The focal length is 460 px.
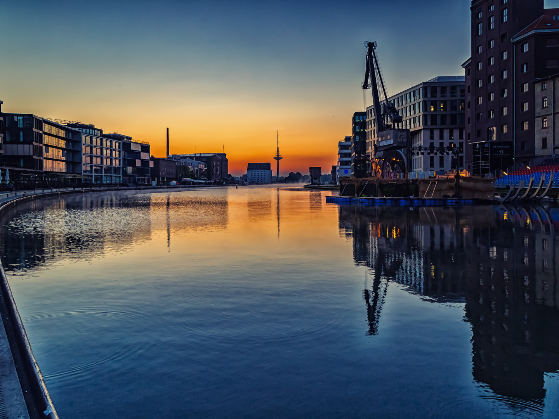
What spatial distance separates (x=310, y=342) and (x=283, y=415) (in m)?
2.33

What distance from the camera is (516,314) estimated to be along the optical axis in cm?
947

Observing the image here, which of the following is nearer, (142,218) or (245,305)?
(245,305)

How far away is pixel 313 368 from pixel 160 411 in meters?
2.26

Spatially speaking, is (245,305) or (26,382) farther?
(245,305)

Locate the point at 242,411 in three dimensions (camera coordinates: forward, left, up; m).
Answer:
(5.57, 0.45, -2.46)

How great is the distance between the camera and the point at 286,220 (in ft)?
107

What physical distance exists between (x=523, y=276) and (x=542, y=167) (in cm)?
5296

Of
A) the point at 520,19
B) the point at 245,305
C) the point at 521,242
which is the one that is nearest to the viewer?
the point at 245,305

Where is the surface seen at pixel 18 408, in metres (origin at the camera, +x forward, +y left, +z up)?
(4.73, 2.70, -2.06)

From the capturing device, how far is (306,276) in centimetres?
1325

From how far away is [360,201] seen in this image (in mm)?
54671

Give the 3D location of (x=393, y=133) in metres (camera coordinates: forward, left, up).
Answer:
(72.28, -17.99, 12.05)

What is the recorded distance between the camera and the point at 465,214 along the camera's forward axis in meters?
35.5

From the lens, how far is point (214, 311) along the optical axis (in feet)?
31.7

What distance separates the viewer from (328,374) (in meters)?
6.51

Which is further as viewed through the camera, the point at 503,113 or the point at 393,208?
the point at 503,113

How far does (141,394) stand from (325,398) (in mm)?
2395

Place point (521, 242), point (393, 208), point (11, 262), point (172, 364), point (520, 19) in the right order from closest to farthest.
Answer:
point (172, 364) < point (11, 262) < point (521, 242) < point (393, 208) < point (520, 19)

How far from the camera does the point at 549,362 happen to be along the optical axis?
702 cm

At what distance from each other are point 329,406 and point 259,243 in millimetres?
14929

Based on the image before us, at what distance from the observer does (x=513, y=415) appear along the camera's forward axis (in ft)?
18.2

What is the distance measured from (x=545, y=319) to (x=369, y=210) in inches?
1267
